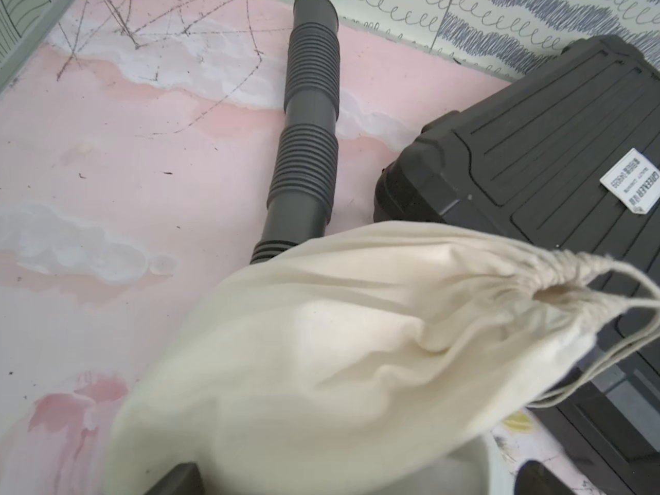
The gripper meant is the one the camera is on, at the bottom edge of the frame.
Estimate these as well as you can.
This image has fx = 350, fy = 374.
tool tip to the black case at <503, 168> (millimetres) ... 215
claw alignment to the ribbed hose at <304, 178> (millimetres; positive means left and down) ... [36, -42]
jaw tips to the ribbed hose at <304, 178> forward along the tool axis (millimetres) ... 177
